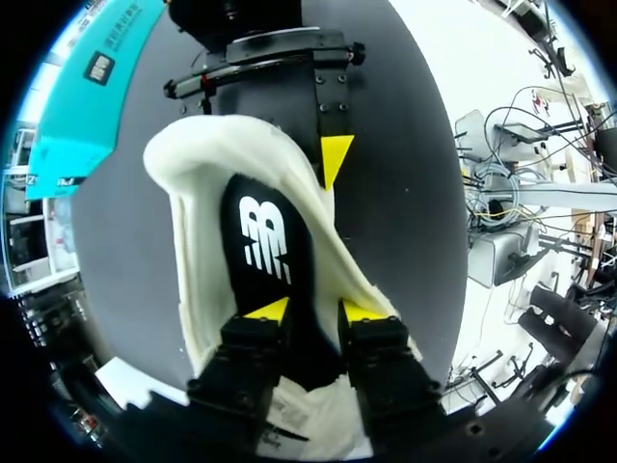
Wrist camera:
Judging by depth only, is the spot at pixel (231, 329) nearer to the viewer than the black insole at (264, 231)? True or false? True.
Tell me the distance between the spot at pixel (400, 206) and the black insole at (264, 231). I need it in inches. 4.3 inches.
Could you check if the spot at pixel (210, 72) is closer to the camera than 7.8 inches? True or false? True.
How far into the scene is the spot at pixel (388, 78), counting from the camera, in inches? 5.7 inches.
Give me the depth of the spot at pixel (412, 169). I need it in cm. 15.4 centimetres.
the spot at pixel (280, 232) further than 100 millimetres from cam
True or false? True.
